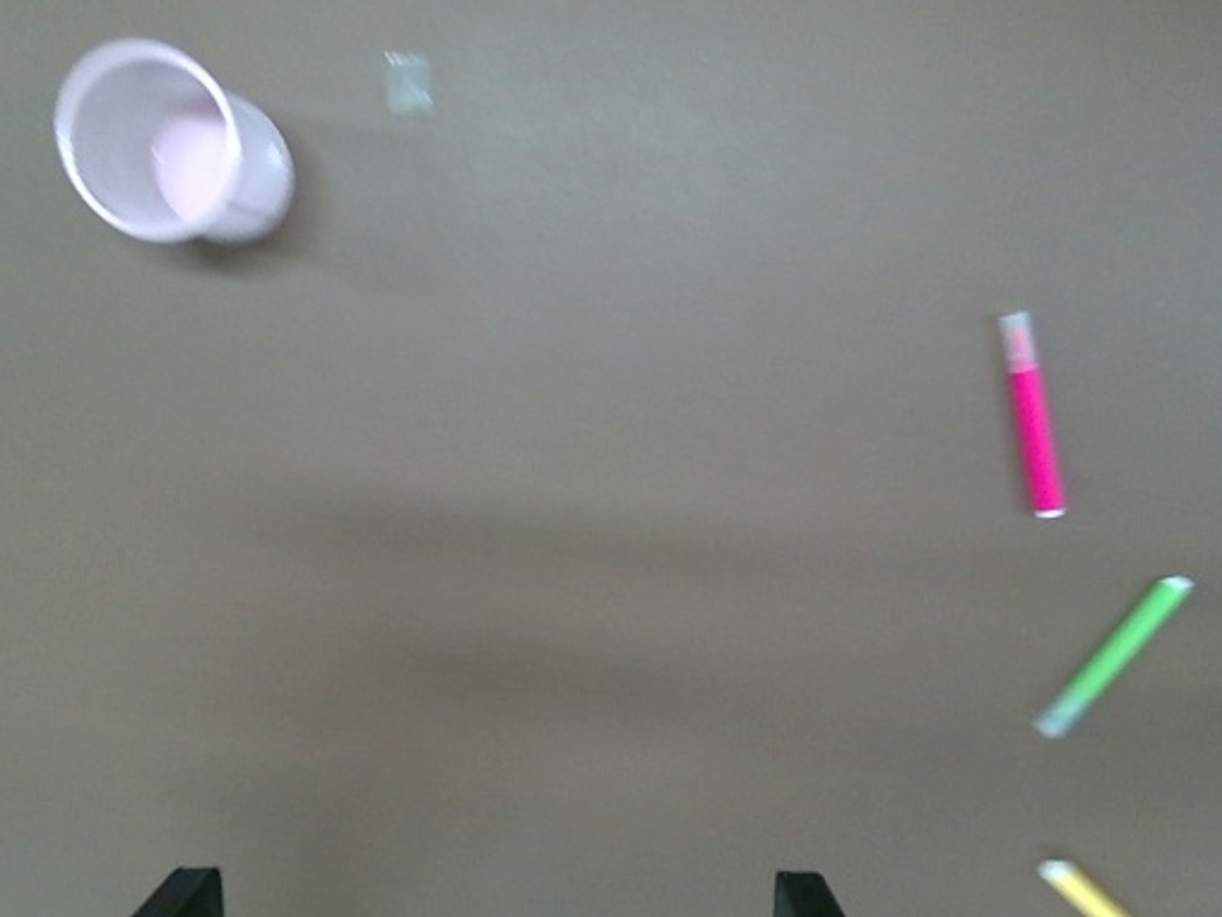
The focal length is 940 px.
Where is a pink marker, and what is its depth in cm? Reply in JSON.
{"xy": [1033, 412], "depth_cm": 57.7}
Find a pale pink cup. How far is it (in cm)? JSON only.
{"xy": [169, 140], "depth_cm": 54.7}
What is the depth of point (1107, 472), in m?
0.590
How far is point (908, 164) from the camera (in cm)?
54.8
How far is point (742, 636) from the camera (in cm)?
62.3
